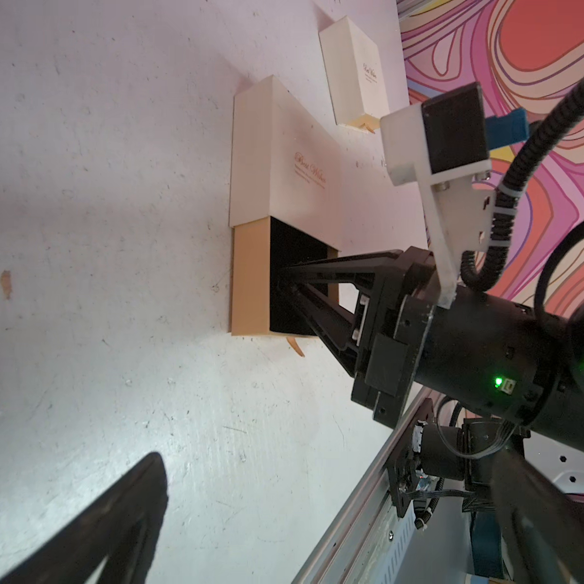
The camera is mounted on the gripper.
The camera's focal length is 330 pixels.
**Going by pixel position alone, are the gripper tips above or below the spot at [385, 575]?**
above

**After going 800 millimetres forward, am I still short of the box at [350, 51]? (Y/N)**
N

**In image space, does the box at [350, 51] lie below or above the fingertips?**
above

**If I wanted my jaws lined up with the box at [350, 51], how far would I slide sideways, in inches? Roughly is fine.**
right by 1

